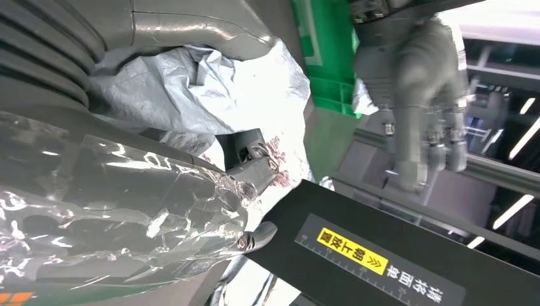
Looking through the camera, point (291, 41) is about 41 centimeters away.
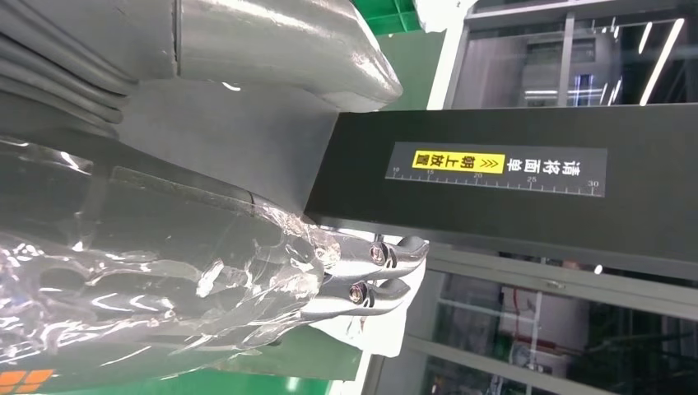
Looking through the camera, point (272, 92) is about 37 centimeters away.
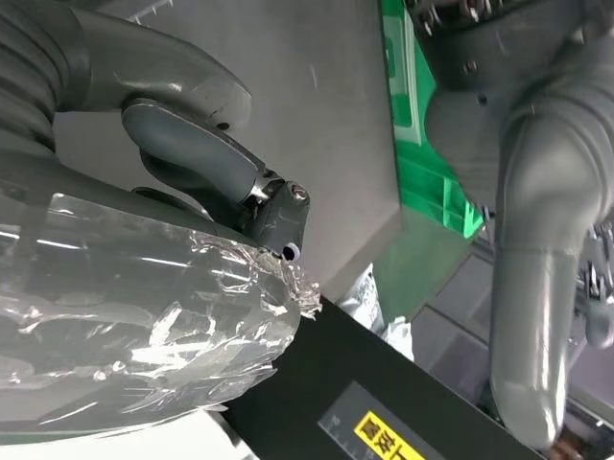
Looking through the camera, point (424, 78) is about 35 centimeters away.
